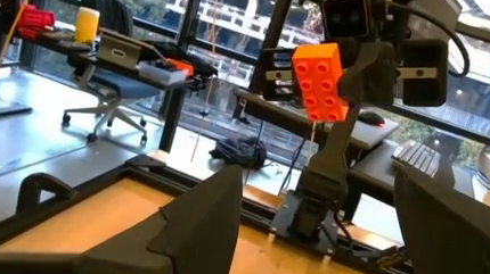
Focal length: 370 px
Query: With 10 centimetres more along my pointing direction, would I still be short of the orange block at pixel (316, 59)? Return a boolean.
Result: True
